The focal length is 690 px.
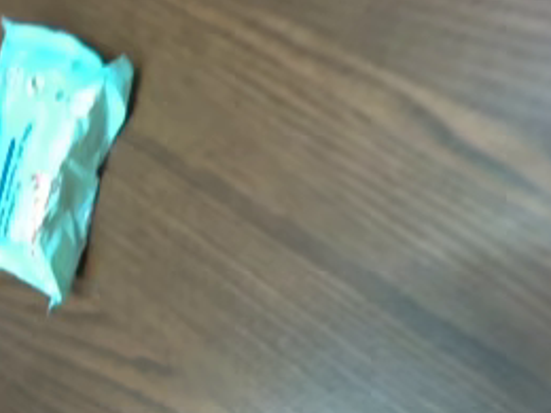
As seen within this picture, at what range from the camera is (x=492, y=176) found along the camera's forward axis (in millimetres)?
254

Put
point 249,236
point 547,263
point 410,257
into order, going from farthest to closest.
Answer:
point 249,236, point 410,257, point 547,263

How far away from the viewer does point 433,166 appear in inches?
10.38

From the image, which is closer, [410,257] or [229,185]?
[410,257]

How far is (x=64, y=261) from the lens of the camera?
327mm

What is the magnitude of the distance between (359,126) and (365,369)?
0.10m

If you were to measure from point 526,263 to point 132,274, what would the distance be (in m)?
0.18

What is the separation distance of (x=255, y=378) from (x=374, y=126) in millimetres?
120

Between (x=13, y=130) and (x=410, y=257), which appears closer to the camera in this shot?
(x=410, y=257)

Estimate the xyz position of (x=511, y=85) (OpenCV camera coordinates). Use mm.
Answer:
(83, -42, 251)

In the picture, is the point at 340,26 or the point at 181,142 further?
the point at 181,142

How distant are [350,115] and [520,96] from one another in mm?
63

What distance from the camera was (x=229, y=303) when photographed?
30.6 centimetres

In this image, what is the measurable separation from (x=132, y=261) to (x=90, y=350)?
0.182ft

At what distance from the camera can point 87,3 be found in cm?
33.9

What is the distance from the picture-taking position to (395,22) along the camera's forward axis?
0.27 meters

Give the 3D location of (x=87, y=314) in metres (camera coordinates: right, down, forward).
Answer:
(-0.097, 0.056, 0.345)

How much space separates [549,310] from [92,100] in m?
0.21

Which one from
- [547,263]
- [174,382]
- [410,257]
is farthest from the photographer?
[174,382]

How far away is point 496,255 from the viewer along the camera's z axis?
25.4 cm

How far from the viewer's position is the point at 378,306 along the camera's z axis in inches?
10.82

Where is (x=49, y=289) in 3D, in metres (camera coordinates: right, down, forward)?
(-0.110, 0.040, 0.326)

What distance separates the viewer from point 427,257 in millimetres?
266
